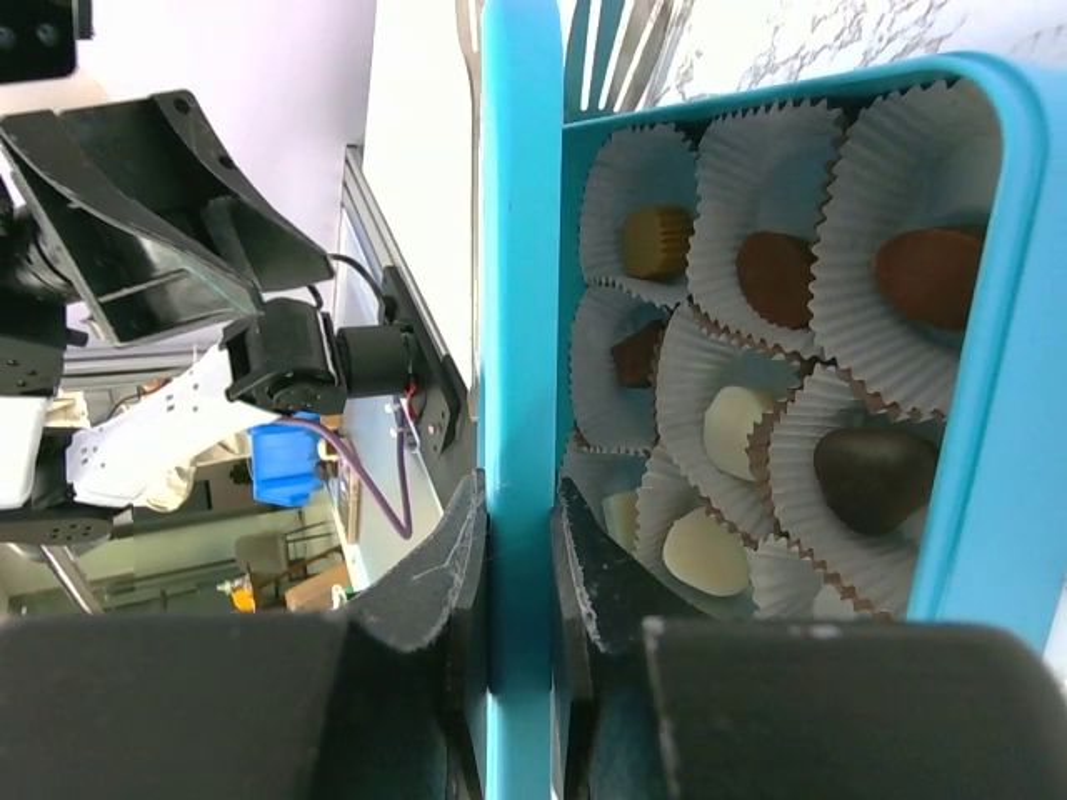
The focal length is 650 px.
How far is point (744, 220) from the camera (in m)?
0.215
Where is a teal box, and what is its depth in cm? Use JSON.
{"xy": [997, 382], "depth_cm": 12.0}
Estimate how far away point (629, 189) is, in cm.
26.7
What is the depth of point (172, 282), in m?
0.278
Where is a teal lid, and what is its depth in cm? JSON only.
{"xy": [520, 250], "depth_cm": 10.7}
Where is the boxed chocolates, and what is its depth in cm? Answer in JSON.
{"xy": [872, 475], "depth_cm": 18.0}
